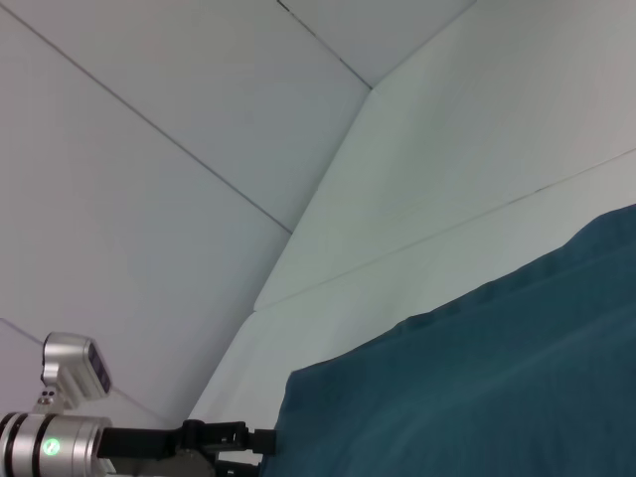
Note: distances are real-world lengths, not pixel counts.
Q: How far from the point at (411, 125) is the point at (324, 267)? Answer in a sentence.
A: The point at (324, 267) and the point at (411, 125) sit about 0.271 m from each other.
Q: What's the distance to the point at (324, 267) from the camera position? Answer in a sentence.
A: The point at (324, 267) has a depth from the camera of 0.857 m.
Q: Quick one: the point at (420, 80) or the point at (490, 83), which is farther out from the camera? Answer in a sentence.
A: Checking the point at (490, 83) against the point at (420, 80), the farther from the camera turns out to be the point at (420, 80).
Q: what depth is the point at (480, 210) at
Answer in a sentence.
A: Relative to the camera, the point at (480, 210) sits at a depth of 0.590 m.
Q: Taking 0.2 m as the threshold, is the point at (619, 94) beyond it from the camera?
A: yes
